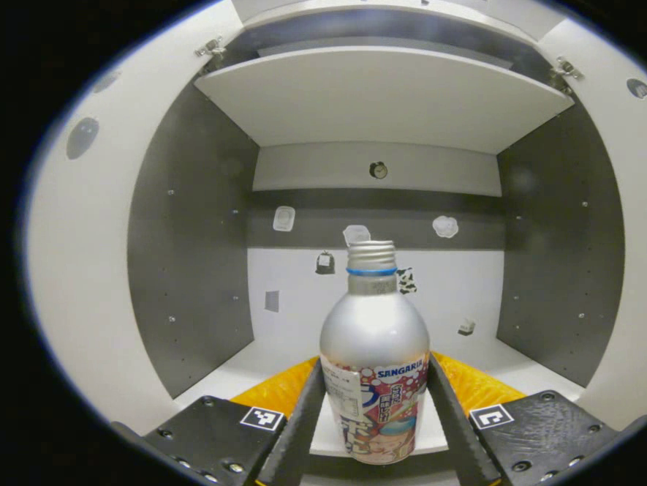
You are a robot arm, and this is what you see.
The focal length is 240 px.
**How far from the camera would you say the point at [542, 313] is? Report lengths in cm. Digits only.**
20.4

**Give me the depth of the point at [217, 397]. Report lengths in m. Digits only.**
0.204

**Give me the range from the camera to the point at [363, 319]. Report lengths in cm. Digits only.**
9.7

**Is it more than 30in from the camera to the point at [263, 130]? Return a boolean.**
false

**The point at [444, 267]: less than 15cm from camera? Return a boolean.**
false

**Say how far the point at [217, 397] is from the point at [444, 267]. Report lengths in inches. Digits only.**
16.0

